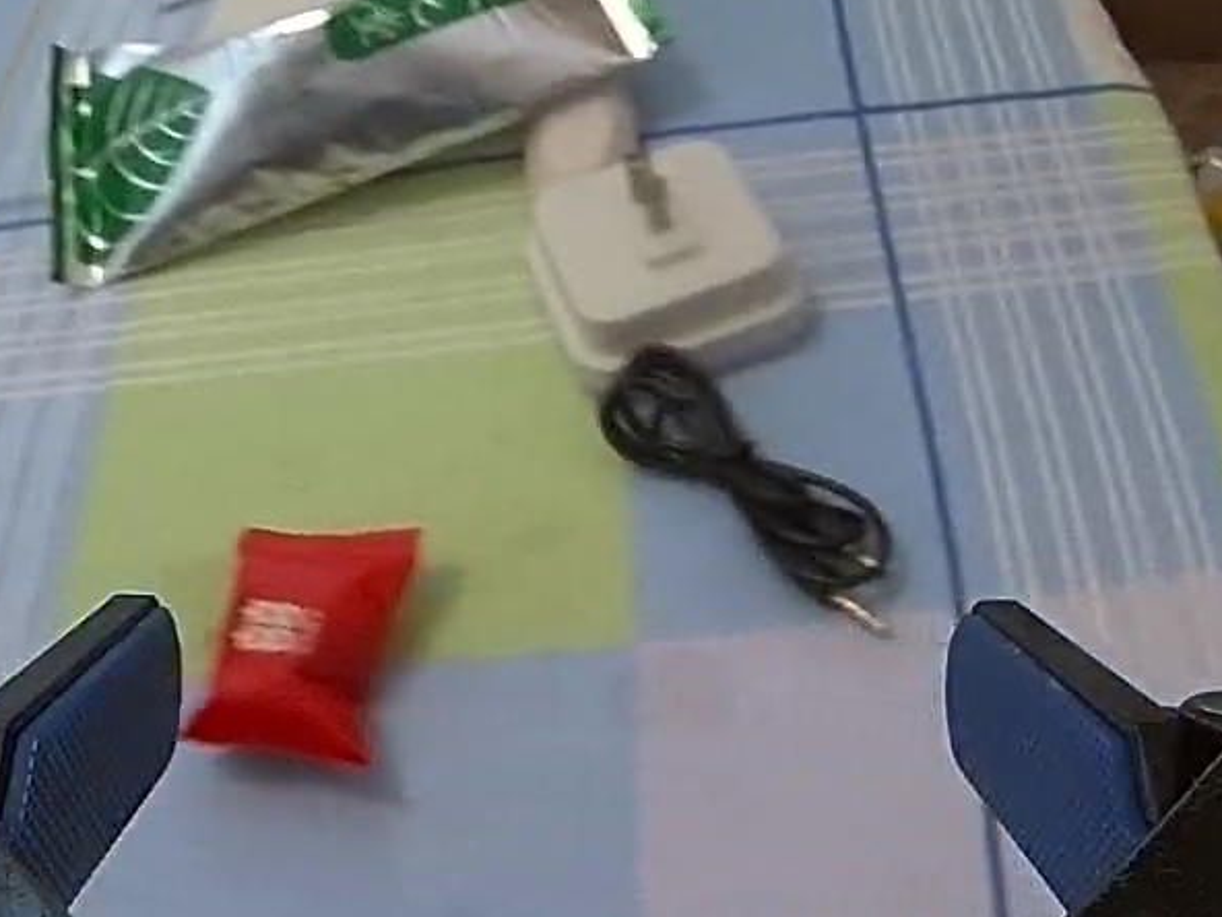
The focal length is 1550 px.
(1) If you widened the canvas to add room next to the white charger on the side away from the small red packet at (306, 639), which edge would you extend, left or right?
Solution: Right.
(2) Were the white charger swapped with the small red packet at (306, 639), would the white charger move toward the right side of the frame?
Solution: No.
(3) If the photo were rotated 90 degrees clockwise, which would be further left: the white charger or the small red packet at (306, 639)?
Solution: The small red packet.
